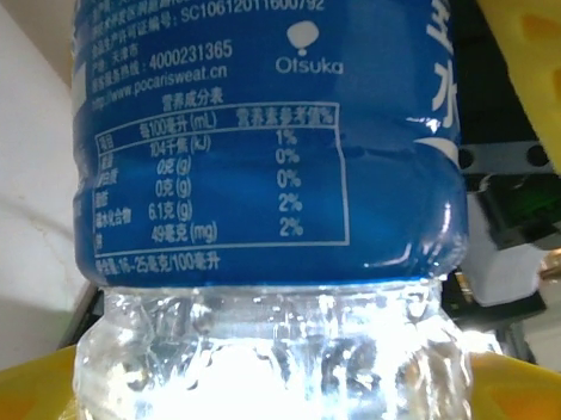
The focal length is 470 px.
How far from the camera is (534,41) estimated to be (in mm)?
63

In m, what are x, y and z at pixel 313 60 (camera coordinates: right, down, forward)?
(0.004, -0.020, 0.062)

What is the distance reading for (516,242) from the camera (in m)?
0.261

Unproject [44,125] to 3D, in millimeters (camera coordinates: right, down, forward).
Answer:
(-262, -93, 504)

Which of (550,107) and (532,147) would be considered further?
(532,147)

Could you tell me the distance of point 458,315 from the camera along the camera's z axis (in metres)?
0.464

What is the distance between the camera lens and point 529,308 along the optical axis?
437mm

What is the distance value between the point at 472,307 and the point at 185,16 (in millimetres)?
453

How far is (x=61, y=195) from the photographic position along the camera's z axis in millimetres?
490

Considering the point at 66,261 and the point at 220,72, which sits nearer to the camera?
the point at 220,72

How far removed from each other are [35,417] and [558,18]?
0.282 ft

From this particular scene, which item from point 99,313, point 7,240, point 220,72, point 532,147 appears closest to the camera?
point 220,72

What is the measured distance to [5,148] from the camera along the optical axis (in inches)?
17.44

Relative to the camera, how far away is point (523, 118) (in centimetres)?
13.3

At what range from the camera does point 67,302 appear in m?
0.449

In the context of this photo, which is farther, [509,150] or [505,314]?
[505,314]

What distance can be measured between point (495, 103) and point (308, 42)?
9.2 cm

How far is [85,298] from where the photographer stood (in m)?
0.468

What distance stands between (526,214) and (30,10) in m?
0.602

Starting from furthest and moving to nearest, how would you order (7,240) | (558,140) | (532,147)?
(7,240), (532,147), (558,140)

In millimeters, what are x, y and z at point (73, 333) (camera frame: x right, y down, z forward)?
(-194, 116, 434)

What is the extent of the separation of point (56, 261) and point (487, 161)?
1.399 feet
